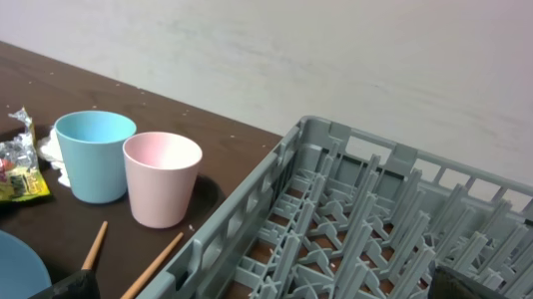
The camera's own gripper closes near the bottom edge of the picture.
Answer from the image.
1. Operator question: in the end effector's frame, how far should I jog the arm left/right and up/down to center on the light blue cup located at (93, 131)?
Left: 192 millimeters, then down: 30 millimeters
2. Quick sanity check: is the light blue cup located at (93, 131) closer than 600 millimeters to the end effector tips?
Yes
